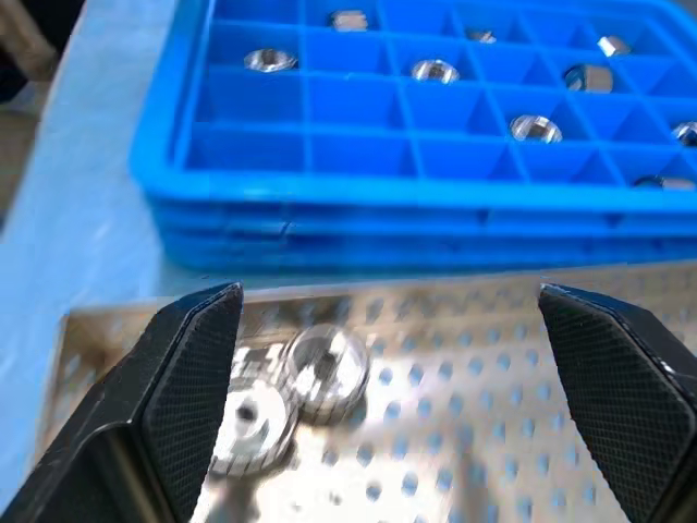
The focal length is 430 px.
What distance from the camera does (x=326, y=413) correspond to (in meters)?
0.155

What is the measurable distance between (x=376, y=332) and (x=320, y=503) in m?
0.068

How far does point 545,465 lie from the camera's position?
161 millimetres

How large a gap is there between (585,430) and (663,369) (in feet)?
0.081

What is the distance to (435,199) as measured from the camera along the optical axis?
160 millimetres

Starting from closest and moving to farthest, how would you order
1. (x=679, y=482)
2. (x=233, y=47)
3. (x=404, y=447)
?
(x=679, y=482)
(x=404, y=447)
(x=233, y=47)

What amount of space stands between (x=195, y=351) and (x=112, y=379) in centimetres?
1.4

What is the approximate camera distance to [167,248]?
18.3cm

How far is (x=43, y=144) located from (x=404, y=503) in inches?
9.34

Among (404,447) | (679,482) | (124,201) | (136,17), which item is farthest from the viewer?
(136,17)

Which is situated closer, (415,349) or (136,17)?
(415,349)

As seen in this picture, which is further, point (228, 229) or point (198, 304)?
point (228, 229)

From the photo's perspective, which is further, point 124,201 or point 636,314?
point 124,201

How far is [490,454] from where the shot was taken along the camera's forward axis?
16.1cm

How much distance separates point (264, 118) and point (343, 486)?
0.180m

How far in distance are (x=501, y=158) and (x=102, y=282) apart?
0.651 feet

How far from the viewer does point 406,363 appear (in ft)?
0.586

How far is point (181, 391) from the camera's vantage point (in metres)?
0.066

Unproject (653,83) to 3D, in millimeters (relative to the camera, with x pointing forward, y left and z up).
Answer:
(294, -215, 122)

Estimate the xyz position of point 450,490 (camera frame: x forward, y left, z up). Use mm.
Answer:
(153, -39, -83)

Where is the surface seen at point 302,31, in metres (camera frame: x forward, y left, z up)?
(0.243, 0.023, 0.130)

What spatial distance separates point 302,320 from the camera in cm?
17.1

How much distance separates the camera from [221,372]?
87mm
